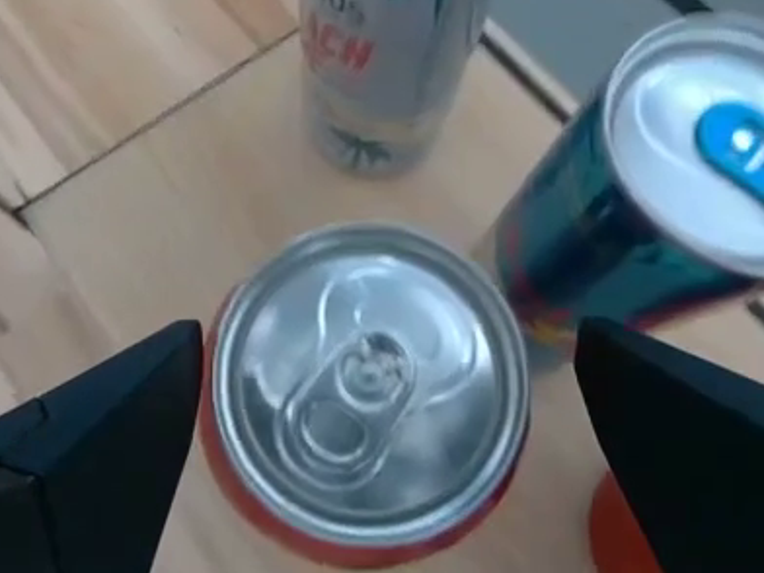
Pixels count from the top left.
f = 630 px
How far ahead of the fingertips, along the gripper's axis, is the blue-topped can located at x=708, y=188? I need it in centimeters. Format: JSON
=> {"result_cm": 1.1}
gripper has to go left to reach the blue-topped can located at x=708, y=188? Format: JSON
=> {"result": false}
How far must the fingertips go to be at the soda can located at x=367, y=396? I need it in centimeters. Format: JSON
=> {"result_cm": 1.1}
